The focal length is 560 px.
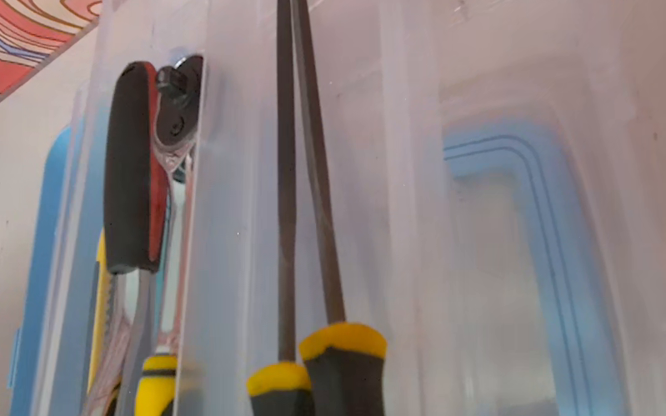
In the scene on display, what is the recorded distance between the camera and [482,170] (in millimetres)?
241

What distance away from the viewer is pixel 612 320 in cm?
19.9

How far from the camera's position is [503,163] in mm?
236

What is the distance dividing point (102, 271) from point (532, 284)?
15.3 centimetres

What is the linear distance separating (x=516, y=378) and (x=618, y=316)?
40mm

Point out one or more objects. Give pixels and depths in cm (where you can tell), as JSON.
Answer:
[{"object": "blue handle", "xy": [577, 290], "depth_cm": 20.8}, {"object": "ratchet", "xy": [135, 177]}, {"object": "clear divider", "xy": [208, 247]}]

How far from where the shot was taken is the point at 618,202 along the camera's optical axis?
0.207 m

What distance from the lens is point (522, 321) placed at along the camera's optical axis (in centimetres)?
21.7

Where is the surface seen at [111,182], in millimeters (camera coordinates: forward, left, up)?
(159, 66, 7)

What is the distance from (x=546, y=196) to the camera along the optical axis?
0.728 ft

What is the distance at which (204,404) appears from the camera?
0.403 feet

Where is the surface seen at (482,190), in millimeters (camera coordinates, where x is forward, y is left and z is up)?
(239, -60, 7)

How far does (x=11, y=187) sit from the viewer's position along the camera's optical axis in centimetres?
56.4
